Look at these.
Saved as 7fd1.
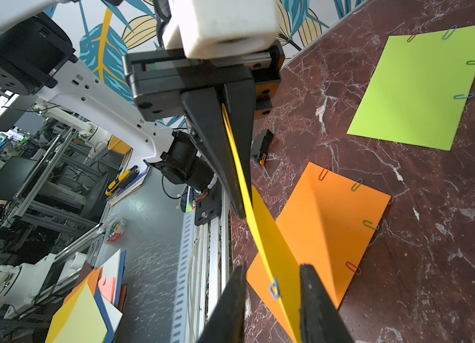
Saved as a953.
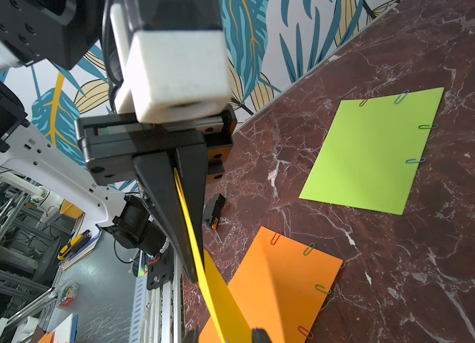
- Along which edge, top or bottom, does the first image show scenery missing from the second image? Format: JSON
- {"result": "bottom"}
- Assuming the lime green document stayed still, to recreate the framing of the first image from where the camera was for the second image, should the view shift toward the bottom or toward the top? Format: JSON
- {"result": "toward the bottom"}
